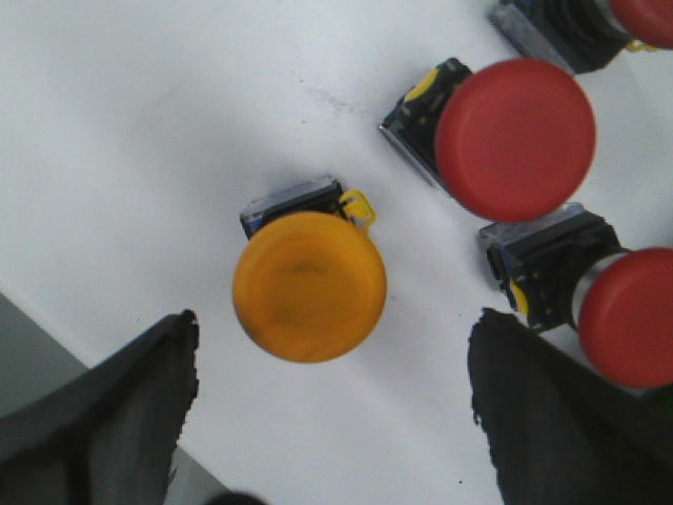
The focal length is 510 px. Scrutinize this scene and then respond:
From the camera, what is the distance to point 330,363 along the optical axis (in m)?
0.212

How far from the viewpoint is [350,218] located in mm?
164

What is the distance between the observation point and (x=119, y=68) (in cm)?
18.0

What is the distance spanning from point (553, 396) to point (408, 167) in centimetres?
12.4

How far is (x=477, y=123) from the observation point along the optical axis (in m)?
0.120

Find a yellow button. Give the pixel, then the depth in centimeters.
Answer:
(310, 287), 12.5 centimeters

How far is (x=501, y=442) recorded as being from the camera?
0.104m

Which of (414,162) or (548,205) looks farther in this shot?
(414,162)

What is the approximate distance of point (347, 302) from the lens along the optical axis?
126 mm

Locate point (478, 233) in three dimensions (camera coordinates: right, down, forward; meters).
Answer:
(0.057, 0.002, 0.206)

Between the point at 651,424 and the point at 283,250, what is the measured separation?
0.259 feet

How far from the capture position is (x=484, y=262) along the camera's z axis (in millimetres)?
209

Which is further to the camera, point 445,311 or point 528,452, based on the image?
point 445,311

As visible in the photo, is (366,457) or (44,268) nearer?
(44,268)

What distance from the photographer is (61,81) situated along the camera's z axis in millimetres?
180

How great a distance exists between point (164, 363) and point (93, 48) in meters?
0.128

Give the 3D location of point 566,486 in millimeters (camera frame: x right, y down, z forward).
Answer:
(35, 39, 79)
